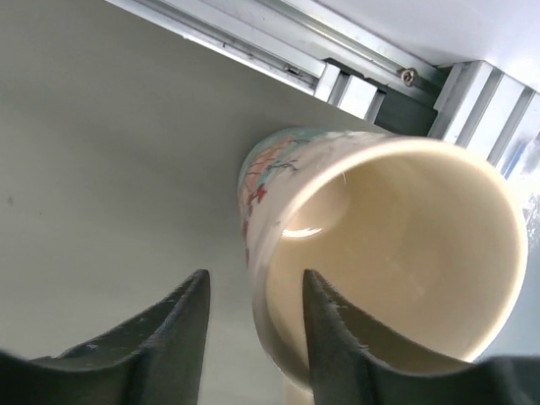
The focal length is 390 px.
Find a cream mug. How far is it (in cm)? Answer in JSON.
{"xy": [409, 221], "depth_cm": 18.8}
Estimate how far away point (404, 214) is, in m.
0.193
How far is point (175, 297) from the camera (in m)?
0.111
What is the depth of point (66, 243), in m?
0.233
